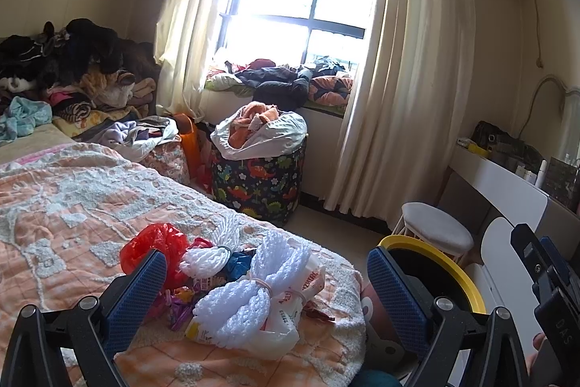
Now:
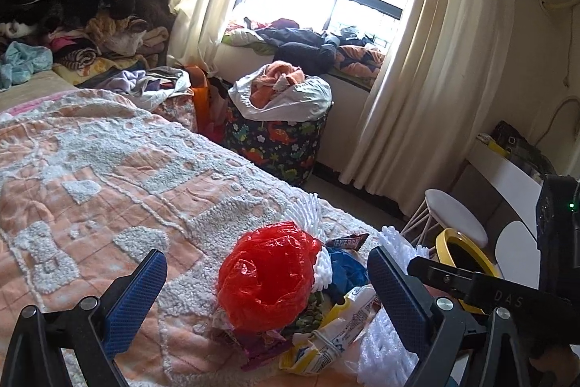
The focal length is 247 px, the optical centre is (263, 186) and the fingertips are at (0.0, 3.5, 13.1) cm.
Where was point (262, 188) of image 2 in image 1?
[204, 214]
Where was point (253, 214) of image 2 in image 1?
[192, 233]
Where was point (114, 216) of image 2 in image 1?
[93, 235]
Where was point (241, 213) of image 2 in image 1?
[183, 233]
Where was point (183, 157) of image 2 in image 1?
[148, 194]
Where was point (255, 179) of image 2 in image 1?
[200, 208]
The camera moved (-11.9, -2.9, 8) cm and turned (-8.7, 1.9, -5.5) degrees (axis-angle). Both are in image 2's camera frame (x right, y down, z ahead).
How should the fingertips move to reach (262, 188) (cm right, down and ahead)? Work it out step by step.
In image 1: (204, 214)
Lens distortion: small
Corrected for the turn = (204, 214) rotated by (8.7, -1.9, 5.5) degrees = (195, 170)
Disparity in x = 195 - 262 = -67 px
Pixels from centre = 195 - 263 = -68 px
Depth = (focal length * move right - pixels from centre * move ahead) / disparity = (247 * (-11.9) - (-68) * 8) / (-67) = (-2939.3 - (-544)) / (-67) = -2395.3 / (-67) = 35.8 cm
Right of the camera = (x - centre x) * depth / focal length = (262 - 263) * 35.8 / 247 = -0.1 cm
Down from the camera = (y - centre y) * depth / focal length = (188 - 186) * 35.8 / 247 = 0.3 cm
Offset = (right, down, depth) - fingertips = (-0.1, 0.3, 35.8) - (0.0, 3.5, 13.1) = (-0.1, -3.2, 22.7) cm
Between the fingers? no
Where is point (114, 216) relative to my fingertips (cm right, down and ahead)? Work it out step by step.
In image 1: (93, 235)
Lens distortion: too large to triangulate
Estimated depth ~ 22.8 cm
Right of the camera ~ -16.0 cm
Down from the camera ~ 3.3 cm
Offset = (right, down, depth) - fingertips = (-16.0, 3.3, 22.8) - (0.0, 3.5, 13.1) = (-16.0, -0.2, 9.7) cm
Between the fingers? no
